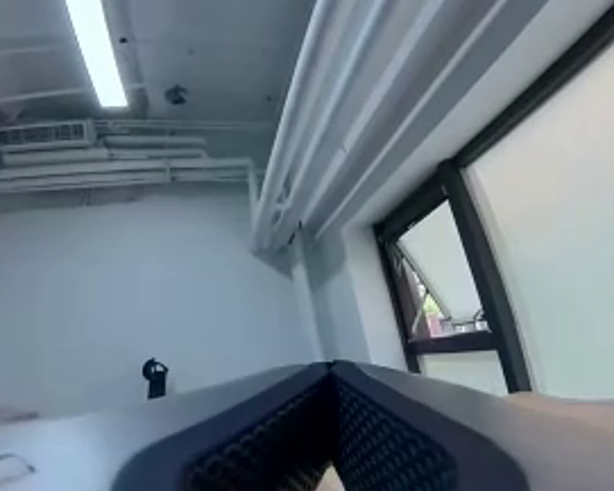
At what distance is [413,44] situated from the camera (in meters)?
1.095

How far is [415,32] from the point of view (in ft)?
3.428

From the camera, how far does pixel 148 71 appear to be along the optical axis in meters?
2.449

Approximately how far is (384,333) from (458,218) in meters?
1.023

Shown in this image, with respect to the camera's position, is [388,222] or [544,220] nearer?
[544,220]

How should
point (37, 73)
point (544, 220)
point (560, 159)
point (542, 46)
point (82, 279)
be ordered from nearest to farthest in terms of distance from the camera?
point (542, 46), point (560, 159), point (544, 220), point (37, 73), point (82, 279)

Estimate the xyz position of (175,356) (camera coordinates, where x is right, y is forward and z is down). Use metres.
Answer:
(-1.126, 2.868, 0.962)

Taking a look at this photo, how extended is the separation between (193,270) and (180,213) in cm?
57.2

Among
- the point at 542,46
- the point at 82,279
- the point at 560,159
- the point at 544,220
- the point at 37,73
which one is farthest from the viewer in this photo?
the point at 82,279

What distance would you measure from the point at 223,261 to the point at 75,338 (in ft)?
4.862

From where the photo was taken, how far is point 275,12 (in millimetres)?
2131

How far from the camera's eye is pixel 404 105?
1.442 m

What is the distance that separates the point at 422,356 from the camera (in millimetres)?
2178

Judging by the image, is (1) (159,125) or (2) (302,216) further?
(1) (159,125)

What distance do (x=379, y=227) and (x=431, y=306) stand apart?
0.680 m

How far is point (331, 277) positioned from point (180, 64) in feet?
6.960

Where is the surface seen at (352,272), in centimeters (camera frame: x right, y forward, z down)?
(30.8, 234.2, 18.9)

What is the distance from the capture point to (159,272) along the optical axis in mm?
3041

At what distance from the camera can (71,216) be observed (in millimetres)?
2999

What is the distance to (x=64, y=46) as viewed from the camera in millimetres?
1991

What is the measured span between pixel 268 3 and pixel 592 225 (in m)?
2.359

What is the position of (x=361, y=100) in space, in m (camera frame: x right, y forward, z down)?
(0.223, 1.332, -0.604)

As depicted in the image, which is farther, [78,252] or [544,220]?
[78,252]
